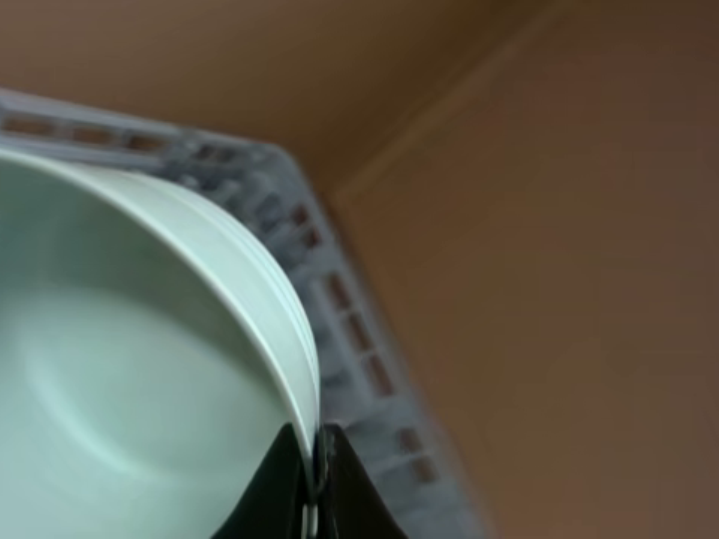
Q: Range to the mint bowl at pixel (59, 373)?
A: Approx. 134 mm
Q: point (510, 24) or point (146, 104) nearer to camera
A: Point (146, 104)
Q: How far back from the lens is point (396, 241)?
A: Approx. 726 mm
Q: Estimate, in the real 3D scene, the distance from point (617, 193) to the mint bowl at pixel (59, 373).
A: Approx. 587 mm
